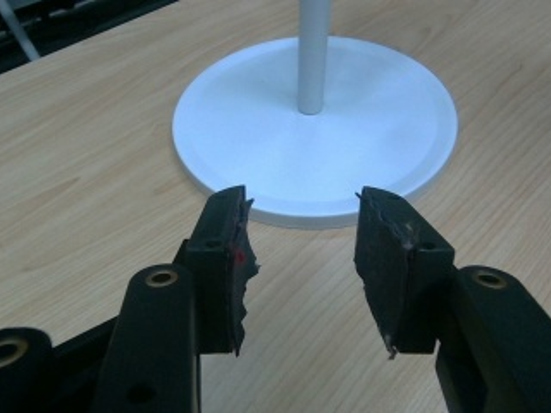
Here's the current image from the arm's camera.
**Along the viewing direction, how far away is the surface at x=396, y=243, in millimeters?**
81 mm

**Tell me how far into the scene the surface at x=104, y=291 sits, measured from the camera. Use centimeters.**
21.1 cm

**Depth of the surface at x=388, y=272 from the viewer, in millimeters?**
86 mm

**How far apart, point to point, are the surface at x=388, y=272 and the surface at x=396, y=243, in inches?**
0.3 in

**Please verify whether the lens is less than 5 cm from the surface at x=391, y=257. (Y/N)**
N

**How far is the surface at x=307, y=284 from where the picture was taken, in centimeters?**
20.6 cm

